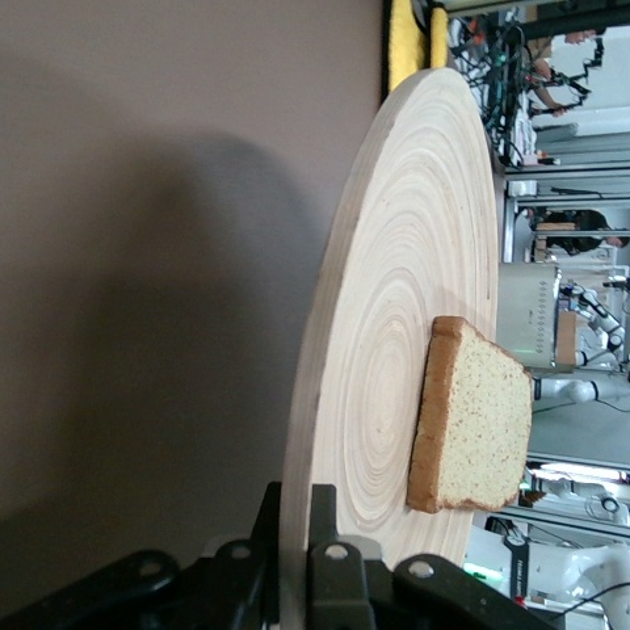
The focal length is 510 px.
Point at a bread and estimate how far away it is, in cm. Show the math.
Location: (475, 414)
Edge pixels: (460, 506), (487, 340)
Apparent size = √((487 - 460)² + (506 - 340)²) = 168 px
True size ≈ 9.9 cm
Depth = focal length · true size / apparent size = 510 · 9.9 / 168 = 30.1 cm
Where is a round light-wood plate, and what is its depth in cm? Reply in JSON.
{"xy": [411, 255], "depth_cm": 23.9}
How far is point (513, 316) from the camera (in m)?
1.173
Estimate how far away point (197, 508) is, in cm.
24.8
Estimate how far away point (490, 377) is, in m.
0.321
